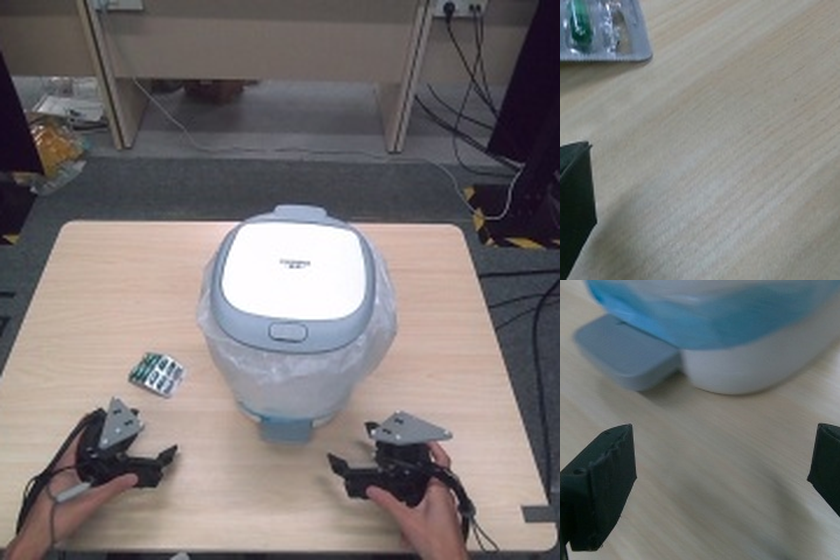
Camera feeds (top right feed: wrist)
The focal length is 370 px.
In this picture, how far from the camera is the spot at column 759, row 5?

Measured from the camera, the spot at column 759, row 5 is 15.2 cm away.

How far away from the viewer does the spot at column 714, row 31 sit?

Seen from the camera, the spot at column 714, row 31 lies at a depth of 14.7 cm.

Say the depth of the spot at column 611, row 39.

In camera coordinates, the spot at column 611, row 39 has a depth of 13.8 cm.

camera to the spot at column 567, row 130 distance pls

From the look of it, the spot at column 567, row 130 is 13.0 cm from the camera.

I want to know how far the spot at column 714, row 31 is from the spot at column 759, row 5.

From the spot at column 714, row 31 to the spot at column 759, row 5 it is 2.3 cm.

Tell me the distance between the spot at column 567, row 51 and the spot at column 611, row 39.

Going straight from the spot at column 567, row 51 to the spot at column 611, row 39 covers 1.7 cm.

